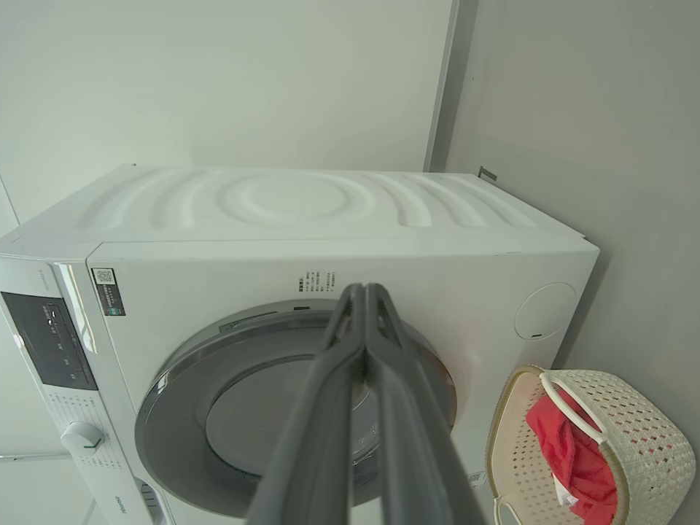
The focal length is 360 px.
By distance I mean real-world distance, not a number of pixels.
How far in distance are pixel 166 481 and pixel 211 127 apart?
0.758m

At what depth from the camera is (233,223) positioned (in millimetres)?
515

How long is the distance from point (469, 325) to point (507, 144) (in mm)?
538

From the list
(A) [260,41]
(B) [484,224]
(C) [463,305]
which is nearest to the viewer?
(C) [463,305]

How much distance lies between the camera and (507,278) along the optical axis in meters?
0.479

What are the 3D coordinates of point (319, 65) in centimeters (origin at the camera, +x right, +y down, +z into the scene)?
(-7.2, -45.6, 85.9)

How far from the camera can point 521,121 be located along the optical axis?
784mm

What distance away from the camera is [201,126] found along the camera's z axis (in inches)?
34.84

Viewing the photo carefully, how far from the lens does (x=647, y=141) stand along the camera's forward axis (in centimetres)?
50.1

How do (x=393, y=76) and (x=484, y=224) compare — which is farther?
(x=393, y=76)

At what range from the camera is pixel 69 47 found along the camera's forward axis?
0.775 metres

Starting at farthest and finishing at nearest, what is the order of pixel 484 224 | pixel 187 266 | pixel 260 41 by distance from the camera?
pixel 260 41 > pixel 484 224 > pixel 187 266

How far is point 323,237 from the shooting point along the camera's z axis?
1.613 ft

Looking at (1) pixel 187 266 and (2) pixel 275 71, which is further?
(2) pixel 275 71

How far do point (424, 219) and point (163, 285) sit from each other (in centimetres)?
38.3

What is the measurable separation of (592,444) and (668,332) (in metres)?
0.175

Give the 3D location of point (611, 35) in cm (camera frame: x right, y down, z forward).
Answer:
(40.9, -35.6, 56.5)

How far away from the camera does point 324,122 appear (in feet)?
3.017

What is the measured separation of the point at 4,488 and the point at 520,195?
6.505ft

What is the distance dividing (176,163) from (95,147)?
0.609ft

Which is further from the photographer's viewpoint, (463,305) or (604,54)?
(604,54)

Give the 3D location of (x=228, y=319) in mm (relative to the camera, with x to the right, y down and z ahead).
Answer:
(-152, 70, 445)

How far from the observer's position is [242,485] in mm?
585
